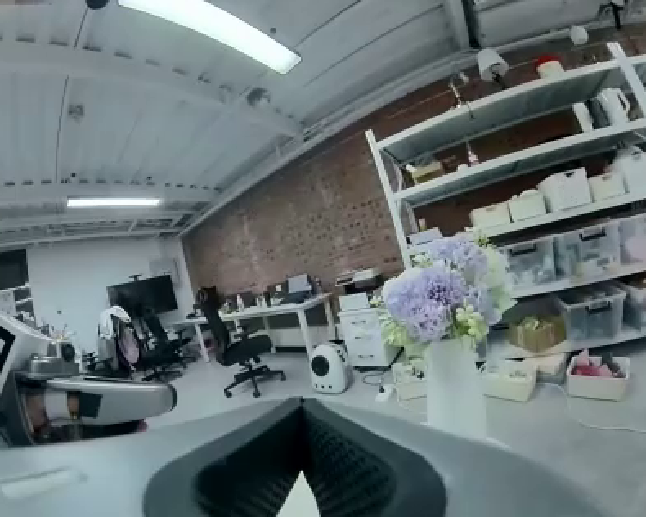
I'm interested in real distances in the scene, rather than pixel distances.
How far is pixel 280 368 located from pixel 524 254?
2.644 metres

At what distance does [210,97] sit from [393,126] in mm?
1764

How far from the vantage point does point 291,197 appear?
10.357 feet

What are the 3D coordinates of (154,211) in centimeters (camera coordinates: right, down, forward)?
(-294.2, -86.9, 376.8)

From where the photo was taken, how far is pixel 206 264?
442.4 centimetres

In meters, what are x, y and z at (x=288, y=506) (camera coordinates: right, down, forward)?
(-0.137, 1.159, 0.831)

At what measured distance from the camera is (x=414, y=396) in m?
1.545

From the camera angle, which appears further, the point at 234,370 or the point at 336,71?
the point at 234,370

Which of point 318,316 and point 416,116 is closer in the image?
point 416,116

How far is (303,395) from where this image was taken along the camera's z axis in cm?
199.7

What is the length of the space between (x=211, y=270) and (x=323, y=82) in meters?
3.558

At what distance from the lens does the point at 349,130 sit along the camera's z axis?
2648 mm

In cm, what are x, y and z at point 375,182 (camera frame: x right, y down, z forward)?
(54.8, -79.4, 252.7)

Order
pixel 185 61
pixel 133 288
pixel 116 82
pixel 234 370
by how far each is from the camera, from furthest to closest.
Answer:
pixel 133 288, pixel 234 370, pixel 185 61, pixel 116 82

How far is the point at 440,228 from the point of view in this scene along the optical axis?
2.143 meters

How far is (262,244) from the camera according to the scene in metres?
3.530

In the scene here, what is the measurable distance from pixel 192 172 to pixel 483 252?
389.4 cm

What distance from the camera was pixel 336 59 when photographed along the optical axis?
202.3 centimetres

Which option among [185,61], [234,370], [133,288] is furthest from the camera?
[133,288]

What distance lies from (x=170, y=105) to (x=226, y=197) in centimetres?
188.6

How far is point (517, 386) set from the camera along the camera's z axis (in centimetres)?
117.3

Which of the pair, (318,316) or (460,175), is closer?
(460,175)

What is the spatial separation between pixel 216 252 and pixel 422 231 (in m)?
3.470
